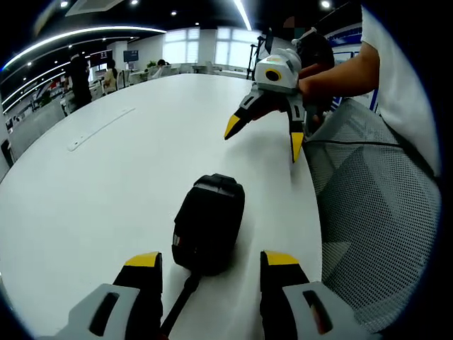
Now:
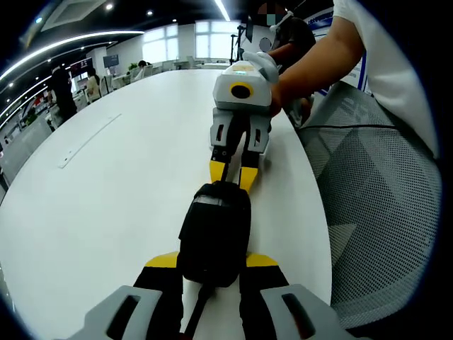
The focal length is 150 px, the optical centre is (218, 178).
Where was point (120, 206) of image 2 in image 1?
[123, 192]
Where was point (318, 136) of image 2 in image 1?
[323, 151]
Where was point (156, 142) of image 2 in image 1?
[166, 138]
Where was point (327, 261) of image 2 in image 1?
[318, 271]
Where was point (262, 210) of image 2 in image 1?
[258, 212]
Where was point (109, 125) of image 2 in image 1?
[122, 117]
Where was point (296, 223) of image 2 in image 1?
[290, 230]
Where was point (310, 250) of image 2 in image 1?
[302, 257]
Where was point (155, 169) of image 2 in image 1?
[162, 163]
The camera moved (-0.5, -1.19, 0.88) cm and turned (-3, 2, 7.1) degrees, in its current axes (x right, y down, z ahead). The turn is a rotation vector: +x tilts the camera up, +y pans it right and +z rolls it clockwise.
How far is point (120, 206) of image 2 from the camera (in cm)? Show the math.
Same point in image 1: (123, 192)
Lens distortion: too large to triangulate
Depth ≈ 18.7 cm
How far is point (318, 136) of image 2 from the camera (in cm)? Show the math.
Same point in image 1: (323, 151)
Lens distortion: too large to triangulate
Depth ≈ 28.7 cm
